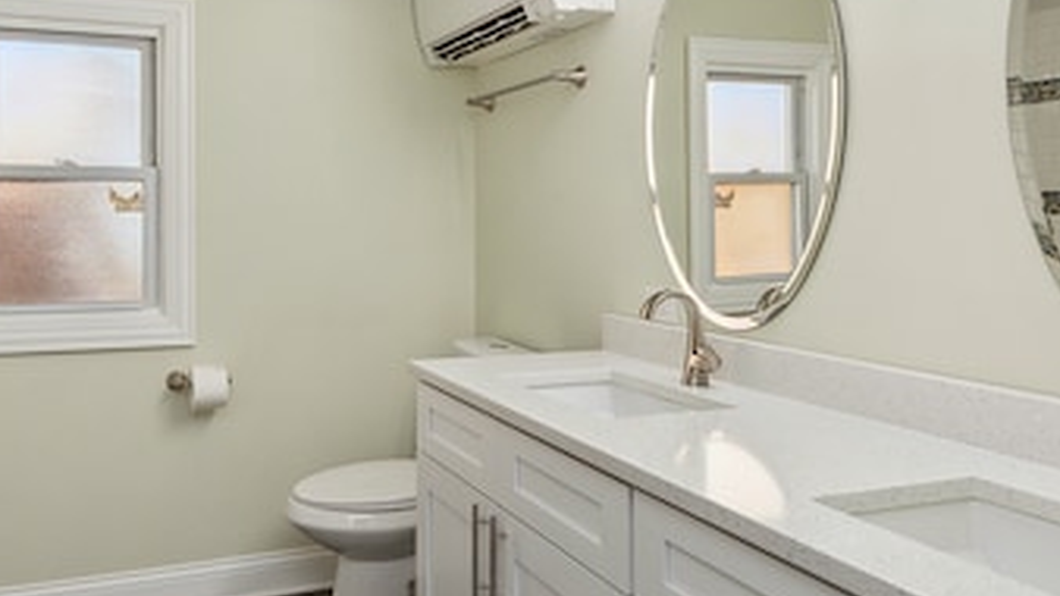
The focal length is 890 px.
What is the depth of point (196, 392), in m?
2.81
